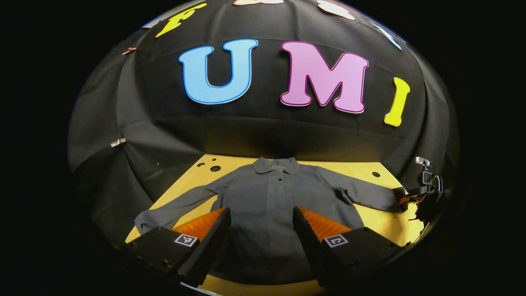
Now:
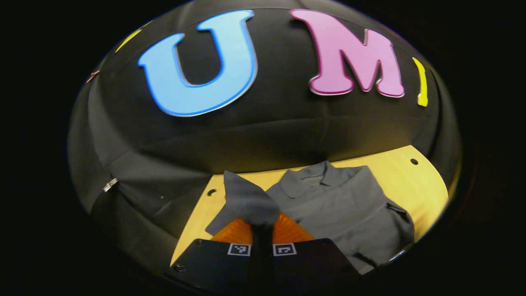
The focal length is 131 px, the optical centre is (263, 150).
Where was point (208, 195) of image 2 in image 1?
[195, 167]
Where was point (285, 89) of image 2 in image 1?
[265, 98]
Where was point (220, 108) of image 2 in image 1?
[224, 103]
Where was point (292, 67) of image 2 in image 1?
[272, 85]
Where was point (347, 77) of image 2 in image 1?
[307, 94]
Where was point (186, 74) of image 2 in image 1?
[209, 77]
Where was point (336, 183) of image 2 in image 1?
[295, 173]
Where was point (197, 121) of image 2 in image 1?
[206, 107]
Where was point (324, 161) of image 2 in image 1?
[291, 157]
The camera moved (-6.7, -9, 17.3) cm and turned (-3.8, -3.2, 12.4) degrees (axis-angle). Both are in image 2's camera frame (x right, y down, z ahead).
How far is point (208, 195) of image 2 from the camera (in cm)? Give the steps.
In image 1: (195, 167)
Lens distortion: too large to triangulate
Estimated depth ~ 48.1 cm
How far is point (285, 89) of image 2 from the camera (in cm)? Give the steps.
In image 1: (265, 98)
Lens distortion: too large to triangulate
Estimated depth ~ 26.1 cm
